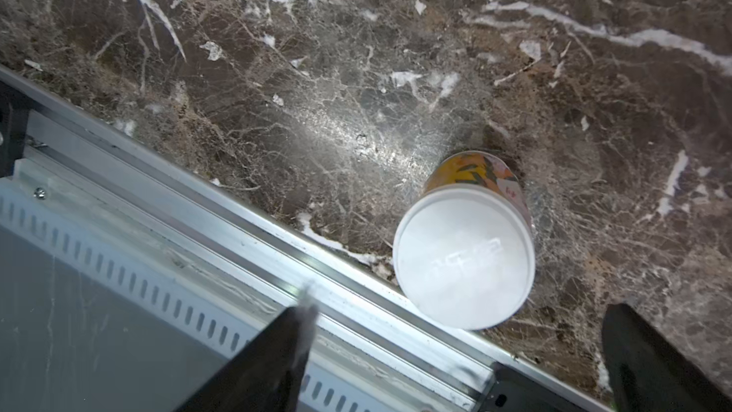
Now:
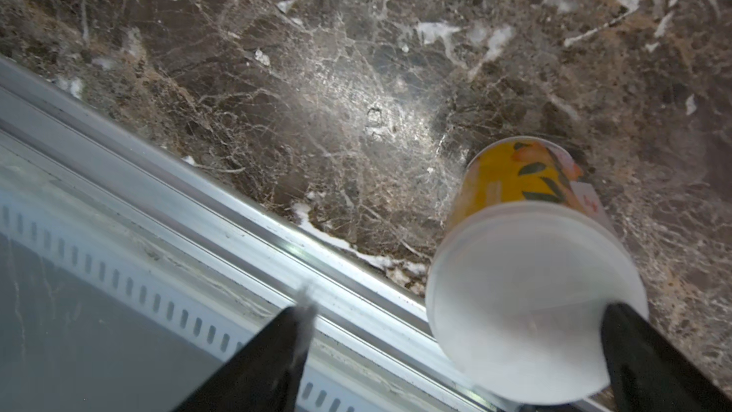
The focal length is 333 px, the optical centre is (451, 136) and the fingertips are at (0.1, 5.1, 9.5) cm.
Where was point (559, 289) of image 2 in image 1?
[479, 239]
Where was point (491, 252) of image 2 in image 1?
[435, 217]
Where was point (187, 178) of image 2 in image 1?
[212, 196]
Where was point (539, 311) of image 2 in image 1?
[468, 255]
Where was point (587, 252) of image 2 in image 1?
[497, 214]
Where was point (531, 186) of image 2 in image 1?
[462, 176]
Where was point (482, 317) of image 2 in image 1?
[431, 262]
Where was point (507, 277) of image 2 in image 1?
[446, 233]
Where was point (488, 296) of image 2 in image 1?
[434, 247]
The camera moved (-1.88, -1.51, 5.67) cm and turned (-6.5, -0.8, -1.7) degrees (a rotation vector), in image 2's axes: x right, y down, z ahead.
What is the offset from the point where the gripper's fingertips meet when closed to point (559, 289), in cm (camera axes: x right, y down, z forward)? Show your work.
Same point in image 1: (479, 239)
Lens distortion: small
Without the rotation = (479, 239) rotated by (6.5, 0.8, 1.7) degrees = (480, 200)
Parallax in y = 200 - 289 = -89 px
Pixels from centre = 200 - 136 = 64 px
Depth = (focal length * move down - pixels from centre * move ahead) / parallax = (333 * (-1.51) - 64 * 5.67) / (-89) = (-502.83 - 362.88) / (-89) = -865.71 / (-89) = 9.7 cm
Right of the camera ~ 3.1 cm
Down from the camera ~ 4.2 cm
From the fingertips = (right, down, depth) - fingertips = (3.1, 4.2, 9.7) - (0.1, 5.1, 9.5) = (3.0, -0.9, 0.2) cm
Between the fingers? maybe
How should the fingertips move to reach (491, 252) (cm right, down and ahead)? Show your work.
Same point in image 1: (435, 217)
Lens distortion: small
Without the rotation = (435, 217) rotated by (6.5, 0.8, 1.7) degrees = (438, 177)
Parallax in y = 177 - 252 = -75 px
Pixels from centre = 177 - 136 = 41 px
Depth = (focal length * move down - pixels from centre * move ahead) / parallax = (333 * (-1.51) - 41 * 5.67) / (-75) = (-502.83 - 232.47) / (-75) = -735.3 / (-75) = 9.8 cm
Right of the camera ~ 1.2 cm
Down from the camera ~ 3.2 cm
From the fingertips = (right, down, depth) - fingertips = (1.2, 3.2, 9.8) - (0.1, 5.1, 9.5) = (1.1, -1.9, 0.3) cm
Between the fingers? maybe
